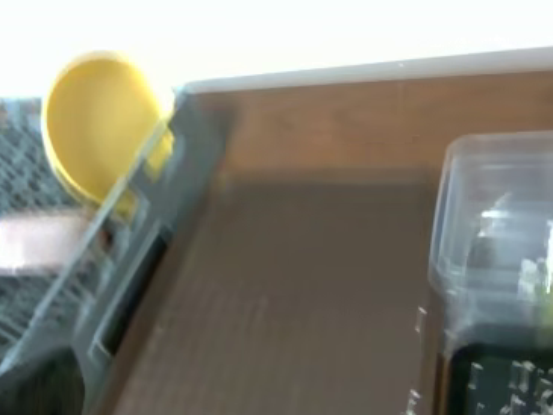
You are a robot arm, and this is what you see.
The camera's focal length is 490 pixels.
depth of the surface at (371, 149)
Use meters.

0.560 meters

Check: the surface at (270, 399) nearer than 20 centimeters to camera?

no

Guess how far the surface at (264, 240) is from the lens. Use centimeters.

52.9 centimeters

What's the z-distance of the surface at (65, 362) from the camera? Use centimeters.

9.5 centimeters

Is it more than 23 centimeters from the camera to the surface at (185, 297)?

yes

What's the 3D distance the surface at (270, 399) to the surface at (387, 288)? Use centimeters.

13.9 centimeters

